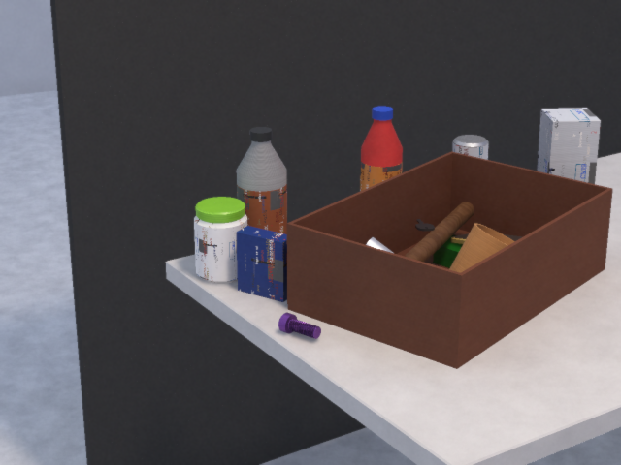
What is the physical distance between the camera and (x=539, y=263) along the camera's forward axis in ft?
5.041

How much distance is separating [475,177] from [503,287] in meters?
0.351

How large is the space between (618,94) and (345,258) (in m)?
1.328

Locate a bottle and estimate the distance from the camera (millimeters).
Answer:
(263,183), 1663 millimeters

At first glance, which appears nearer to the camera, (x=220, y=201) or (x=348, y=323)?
(x=348, y=323)

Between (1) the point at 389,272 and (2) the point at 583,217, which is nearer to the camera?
(1) the point at 389,272

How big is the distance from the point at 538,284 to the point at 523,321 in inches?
2.00

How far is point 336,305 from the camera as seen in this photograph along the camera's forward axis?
1525 mm

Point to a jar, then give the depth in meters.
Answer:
[217, 237], 1.627 meters

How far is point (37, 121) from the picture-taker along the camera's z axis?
15.011 ft

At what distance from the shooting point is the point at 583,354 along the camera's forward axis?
1.465 m

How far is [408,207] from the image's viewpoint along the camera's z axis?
174.6 centimetres

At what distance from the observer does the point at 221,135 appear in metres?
2.098

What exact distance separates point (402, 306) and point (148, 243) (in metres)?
0.742

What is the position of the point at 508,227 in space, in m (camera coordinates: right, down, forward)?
(0.290, -0.008, 1.780)

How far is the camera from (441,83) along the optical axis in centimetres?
233.6

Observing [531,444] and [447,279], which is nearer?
[531,444]

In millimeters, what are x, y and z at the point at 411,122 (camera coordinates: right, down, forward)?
(193, -210, 2325)

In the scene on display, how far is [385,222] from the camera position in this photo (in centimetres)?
170.7
